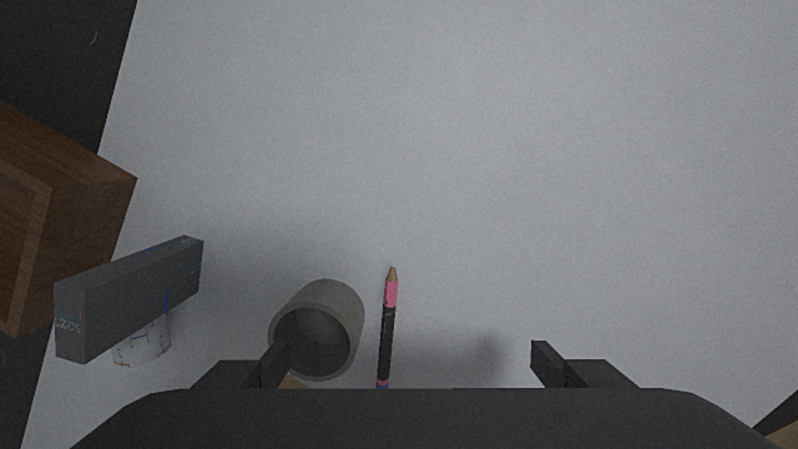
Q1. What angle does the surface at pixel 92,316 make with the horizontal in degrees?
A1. 90°

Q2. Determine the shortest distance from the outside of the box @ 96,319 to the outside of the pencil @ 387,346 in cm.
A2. 10.4 cm

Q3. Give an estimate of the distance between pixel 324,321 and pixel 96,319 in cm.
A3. 9.5 cm

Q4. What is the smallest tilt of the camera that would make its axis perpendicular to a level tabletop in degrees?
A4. 15°

